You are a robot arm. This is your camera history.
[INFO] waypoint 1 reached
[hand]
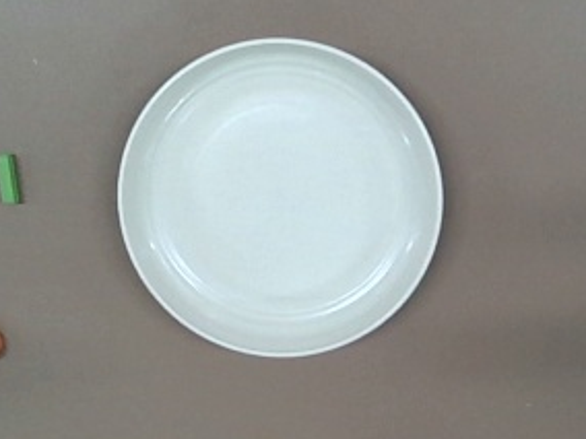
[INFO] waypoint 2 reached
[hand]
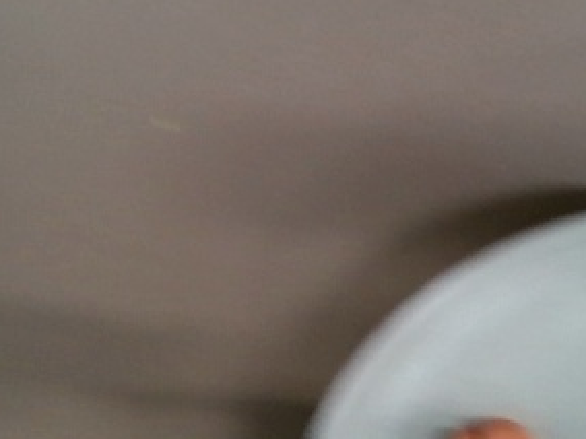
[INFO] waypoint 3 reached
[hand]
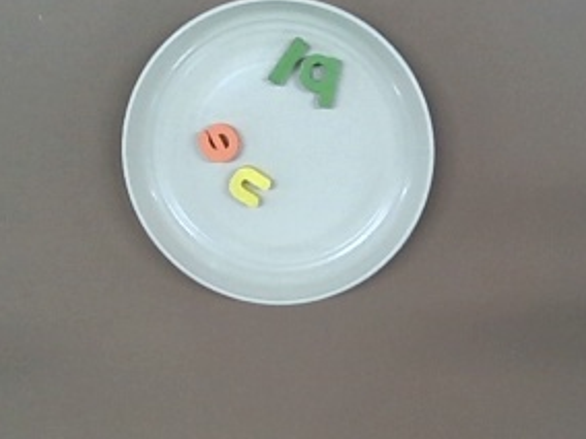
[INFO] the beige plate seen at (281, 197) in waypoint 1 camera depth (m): 0.512
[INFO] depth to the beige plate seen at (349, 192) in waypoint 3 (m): 0.538
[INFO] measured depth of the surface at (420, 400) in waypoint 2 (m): 0.232
